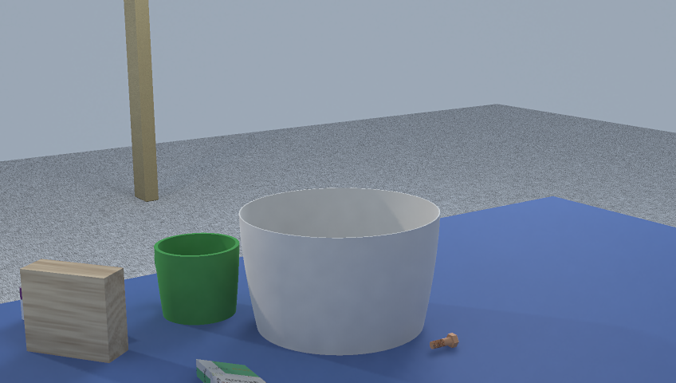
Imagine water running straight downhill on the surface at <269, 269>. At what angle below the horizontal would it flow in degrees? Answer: 84°
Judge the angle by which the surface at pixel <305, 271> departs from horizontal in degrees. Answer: 85°
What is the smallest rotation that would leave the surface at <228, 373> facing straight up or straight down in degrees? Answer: 19°
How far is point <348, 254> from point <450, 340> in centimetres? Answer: 14.4 cm
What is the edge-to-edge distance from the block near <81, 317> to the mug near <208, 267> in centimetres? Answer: 7.4 cm
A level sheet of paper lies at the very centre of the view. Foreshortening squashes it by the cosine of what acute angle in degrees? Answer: 77°
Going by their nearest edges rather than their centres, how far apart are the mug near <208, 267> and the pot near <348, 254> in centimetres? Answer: 1.2 cm
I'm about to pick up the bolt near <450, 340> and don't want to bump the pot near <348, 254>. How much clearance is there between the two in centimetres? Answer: 2.6 cm
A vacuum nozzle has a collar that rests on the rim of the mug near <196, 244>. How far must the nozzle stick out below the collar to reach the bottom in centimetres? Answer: 7.1 cm
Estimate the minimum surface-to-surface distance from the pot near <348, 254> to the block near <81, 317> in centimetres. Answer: 12.0 cm
